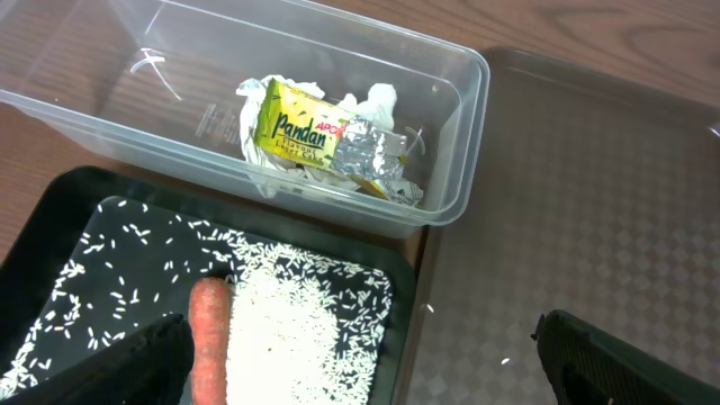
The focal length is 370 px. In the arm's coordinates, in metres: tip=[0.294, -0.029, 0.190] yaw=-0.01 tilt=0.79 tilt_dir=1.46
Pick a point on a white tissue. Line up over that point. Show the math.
White tissue: pixel (376, 104)
Where the gripper would land: (331, 330)
Gap right in the picture ~ 0.028 m
Gap up in the picture ~ 0.179 m
Picture right, in the arm's axes = (cos(yaw), sin(yaw)) = (cos(-0.01), sin(-0.01)) = (1.000, -0.010)
Picture up, in the arm's axes = (-sin(yaw), cos(yaw)) = (0.010, 1.000)
Move = gap right * picture right + gap up * picture up = 0.028 * (1.000, -0.010) + 0.179 * (0.010, 1.000) = (0.030, 0.179) m
New position = tip + move = (0.294, -0.029) + (0.030, 0.179) = (0.324, 0.150) m
Distance to move = sqrt(0.030**2 + 0.179**2) = 0.181 m
Lined up before moving (within 0.02 m)? 0.181 >= 0.02, so no
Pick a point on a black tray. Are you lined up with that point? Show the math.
Black tray: pixel (66, 225)
Where the gripper would land: (331, 330)
Gap right in the picture ~ -0.203 m
Gap up in the picture ~ 0.071 m
Picture right, in the arm's axes = (cos(yaw), sin(yaw)) = (cos(-0.01), sin(-0.01)) = (1.000, -0.010)
Picture up, in the arm's axes = (-sin(yaw), cos(yaw)) = (0.010, 1.000)
Move = gap right * picture right + gap up * picture up = -0.203 * (1.000, -0.010) + 0.071 * (0.010, 1.000) = (-0.202, 0.073) m
New position = tip + move = (0.294, -0.029) + (-0.202, 0.073) = (0.092, 0.044) m
Distance to move = sqrt((-0.202)**2 + 0.073**2) = 0.215 m
Lined up (within 0.02 m)? 0.215 >= 0.02, so no
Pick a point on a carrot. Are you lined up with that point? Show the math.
Carrot: pixel (208, 336)
Where the gripper would land: (331, 330)
Gap right in the picture ~ -0.085 m
Gap up in the picture ~ -0.006 m
Picture right, in the arm's axes = (cos(yaw), sin(yaw)) = (cos(-0.01), sin(-0.01)) = (1.000, -0.010)
Picture up, in the arm's axes = (-sin(yaw), cos(yaw)) = (0.010, 1.000)
Move = gap right * picture right + gap up * picture up = -0.085 * (1.000, -0.010) + (-0.006) * (0.010, 1.000) = (-0.085, -0.005) m
New position = tip + move = (0.294, -0.029) + (-0.085, -0.005) = (0.209, -0.034) m
Distance to move = sqrt((-0.085)**2 + (-0.005)**2) = 0.085 m
Lined up (within 0.02 m)? 0.085 >= 0.02, so no
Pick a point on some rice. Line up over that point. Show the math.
Rice: pixel (298, 336)
Where the gripper would land: (331, 330)
Gap right in the picture ~ -0.025 m
Gap up in the picture ~ -0.005 m
Picture right, in the arm's axes = (cos(yaw), sin(yaw)) = (cos(-0.01), sin(-0.01)) = (1.000, -0.010)
Picture up, in the arm's axes = (-sin(yaw), cos(yaw)) = (0.010, 1.000)
Move = gap right * picture right + gap up * picture up = -0.025 * (1.000, -0.010) + (-0.005) * (0.010, 1.000) = (-0.025, -0.005) m
New position = tip + move = (0.294, -0.029) + (-0.025, -0.005) = (0.269, -0.034) m
Distance to move = sqrt((-0.025)**2 + (-0.005)**2) = 0.025 m
Lined up before moving (within 0.02 m)? 0.025 >= 0.02, so no
